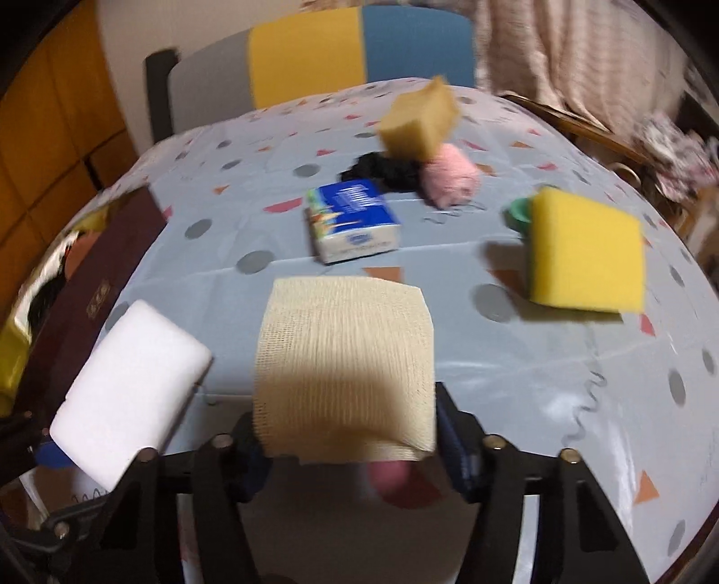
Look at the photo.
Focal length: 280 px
Quick one: depth of the pink towel roll at (452, 176), in mm? Return JSON. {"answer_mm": 197}
Depth of the yellow sponge at (585, 255) from the viewer, in mm? Return JSON. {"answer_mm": 118}
Give the depth of the black scrunchie at (383, 169) relative to the camera. [mm] Return JSON. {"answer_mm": 221}
Estimate how far from the lens the tan sponge cube at (420, 118) is. [mm] Return JSON. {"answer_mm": 180}
At what distance from the camera does the point at (380, 359) appear, in mm? Return JSON. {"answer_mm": 92}
For this image, determine the depth of the blue tissue pack at (352, 219). [mm] Return JSON. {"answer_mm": 172}
camera to the folded cream cloth at (343, 367) distance pls
[mm] Return JSON. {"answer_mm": 89}
